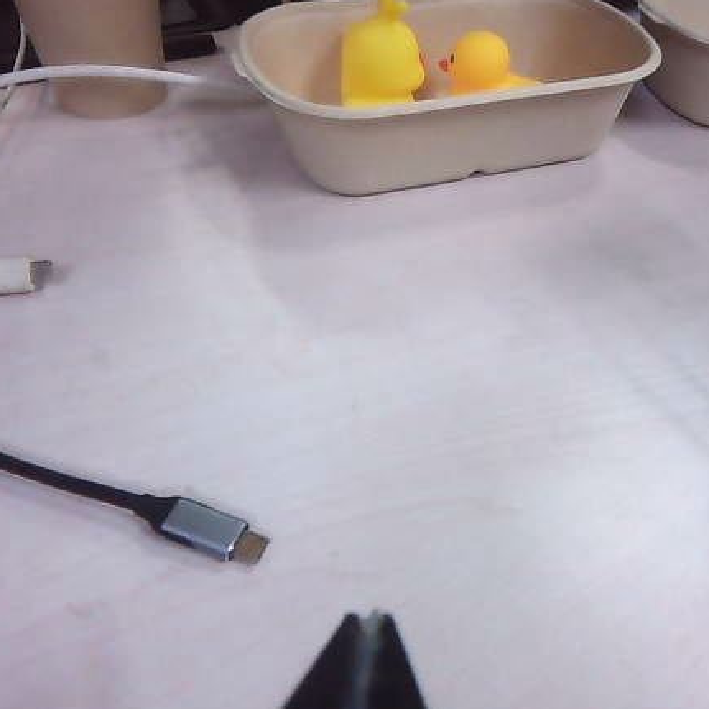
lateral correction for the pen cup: left
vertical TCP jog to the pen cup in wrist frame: up: 4.4 centimeters
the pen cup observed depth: 32.6 centimeters
